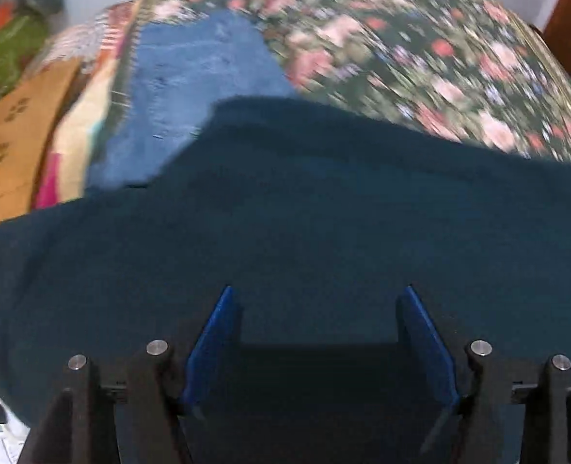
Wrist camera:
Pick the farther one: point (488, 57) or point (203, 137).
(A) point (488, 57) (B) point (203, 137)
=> A
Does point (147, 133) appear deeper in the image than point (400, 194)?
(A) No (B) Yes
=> B
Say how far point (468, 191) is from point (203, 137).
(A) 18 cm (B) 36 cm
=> A
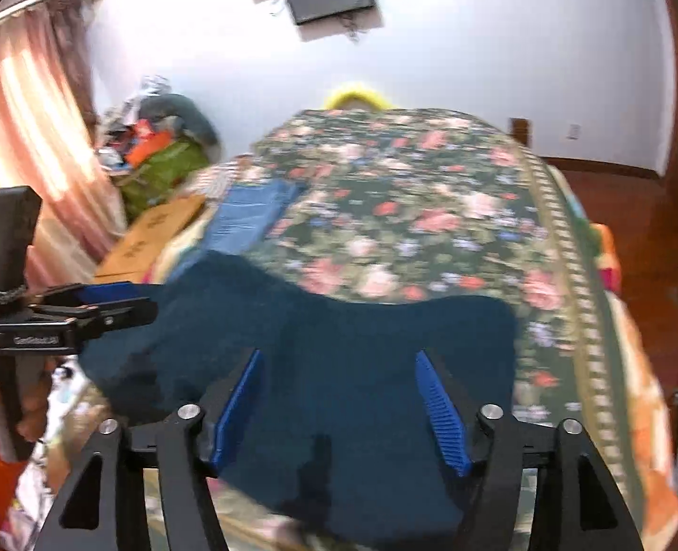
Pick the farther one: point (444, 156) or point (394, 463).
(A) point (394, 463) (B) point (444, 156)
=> B
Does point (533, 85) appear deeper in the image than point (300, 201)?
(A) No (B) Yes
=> B
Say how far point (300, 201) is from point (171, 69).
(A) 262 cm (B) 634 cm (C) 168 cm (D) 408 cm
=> C
